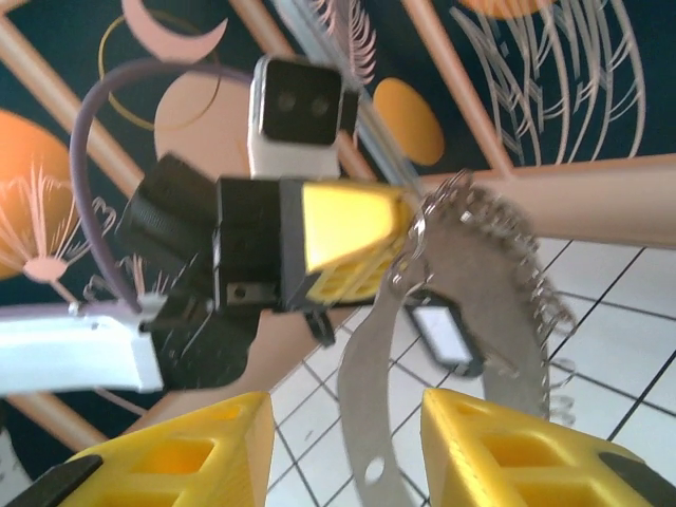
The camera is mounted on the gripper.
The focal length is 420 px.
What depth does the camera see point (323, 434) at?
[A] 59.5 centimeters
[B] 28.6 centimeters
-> [A] 59.5 centimeters
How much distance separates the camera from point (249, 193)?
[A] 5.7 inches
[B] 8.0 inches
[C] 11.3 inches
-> [B] 8.0 inches
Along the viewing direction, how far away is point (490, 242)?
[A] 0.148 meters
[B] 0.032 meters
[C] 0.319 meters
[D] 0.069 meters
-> [A] 0.148 meters
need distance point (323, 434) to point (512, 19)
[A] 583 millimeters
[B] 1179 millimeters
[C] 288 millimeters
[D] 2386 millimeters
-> [A] 583 millimeters
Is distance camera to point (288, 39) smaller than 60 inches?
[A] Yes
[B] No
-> [A] Yes
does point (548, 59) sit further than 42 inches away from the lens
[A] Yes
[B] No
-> [B] No
